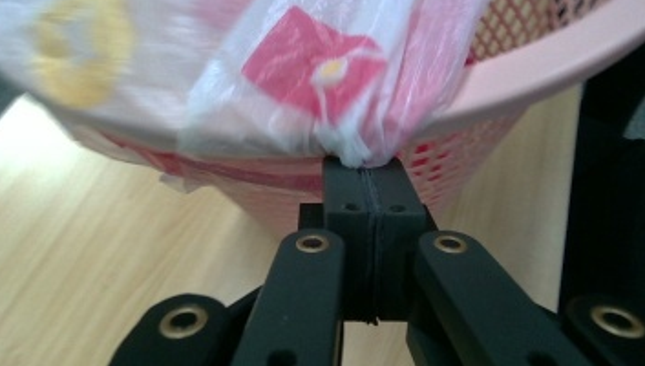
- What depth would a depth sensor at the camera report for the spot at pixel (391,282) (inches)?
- The picture puts the spot at pixel (391,282) at a depth of 3.4 in.
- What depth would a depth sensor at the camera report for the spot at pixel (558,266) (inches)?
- The picture puts the spot at pixel (558,266) at a depth of 12.2 in.
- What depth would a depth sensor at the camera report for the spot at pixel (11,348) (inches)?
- The picture puts the spot at pixel (11,348) at a depth of 13.0 in.
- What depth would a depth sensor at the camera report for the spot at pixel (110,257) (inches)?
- The picture puts the spot at pixel (110,257) at a depth of 14.2 in.
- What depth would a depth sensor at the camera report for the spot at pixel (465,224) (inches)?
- The picture puts the spot at pixel (465,224) at a depth of 13.2 in.
